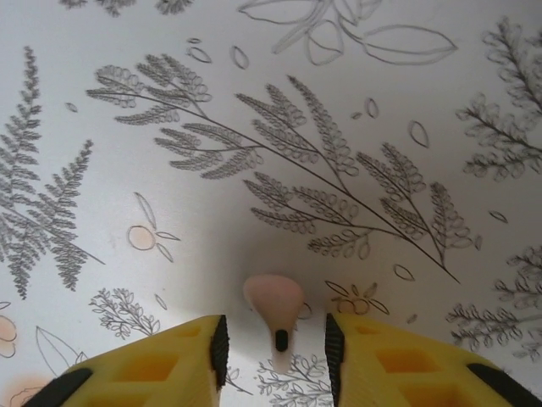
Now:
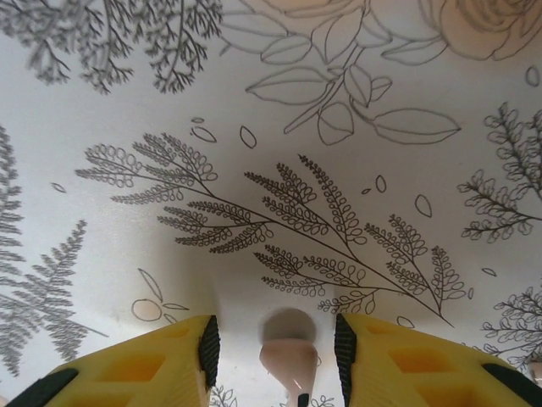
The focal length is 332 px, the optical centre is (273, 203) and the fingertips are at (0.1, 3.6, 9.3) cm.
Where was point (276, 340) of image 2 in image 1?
[261, 276]
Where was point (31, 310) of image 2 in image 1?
[41, 231]
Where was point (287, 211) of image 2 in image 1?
[277, 136]
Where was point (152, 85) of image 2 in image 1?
[156, 7]
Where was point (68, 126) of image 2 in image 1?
[83, 48]
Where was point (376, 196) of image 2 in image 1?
[367, 121]
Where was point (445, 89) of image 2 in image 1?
[437, 4]
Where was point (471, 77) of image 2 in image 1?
out of view
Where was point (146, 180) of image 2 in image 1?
[147, 100]
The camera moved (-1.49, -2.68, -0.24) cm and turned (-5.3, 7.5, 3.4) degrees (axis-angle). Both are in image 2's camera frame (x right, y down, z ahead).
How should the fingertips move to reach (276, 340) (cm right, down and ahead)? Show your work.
In image 1: (261, 276)
Lens distortion: small
With the camera's turn undone = (261, 276) rotated by (5.3, -7.5, -3.4) degrees = (221, 247)
Disparity in y = 247 - 340 = -93 px
Pixels from centre = 247 - 203 = 44 px
Depth = (focal length * move down - pixels from centre * move ahead) / disparity = (332 * (-2.68) - 44 * (-0.24)) / (-93) = (-889.76 - (-10.56)) / (-93) = -879.2 / (-93) = 9.5 cm
Right of the camera = (x - centre x) * depth / focal length = (276 - 273) * 9.5 / 332 = 0.1 cm
Down from the camera = (y - centre y) * depth / focal length = (340 - 203) * 9.5 / 332 = 3.9 cm
From the fingertips = (right, down, depth) - fingertips = (0.1, 3.9, 9.5) - (0.1, 3.6, 9.3) = (0.0, 0.3, 0.2) cm
Is that point where the fingertips would close? yes
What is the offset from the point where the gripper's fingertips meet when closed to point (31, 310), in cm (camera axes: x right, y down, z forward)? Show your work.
In image 1: (41, 231)
Lens distortion: small
With the camera's turn undone = (41, 231) rotated by (5.3, -7.5, -3.4) degrees = (-27, 218)
Disparity in y = 218 - 310 = -92 px
Pixels from centre = 218 - 203 = 15 px
Depth = (focal length * move down - pixels from centre * move ahead) / disparity = (332 * (-2.68) - 15 * (-0.24)) / (-92) = (-889.76 - (-3.6)) / (-92) = -886.16 / (-92) = 9.6 cm
Right of the camera = (x - centre x) * depth / focal length = (31 - 273) * 9.6 / 332 = -7.0 cm
Down from the camera = (y - centre y) * depth / focal length = (310 - 203) * 9.6 / 332 = 3.1 cm
From the fingertips = (right, down, depth) - fingertips = (-7.0, 3.1, 9.6) - (0.1, 3.6, 9.3) = (-7.1, -0.5, 0.3) cm
Is that point where the fingertips would close? no
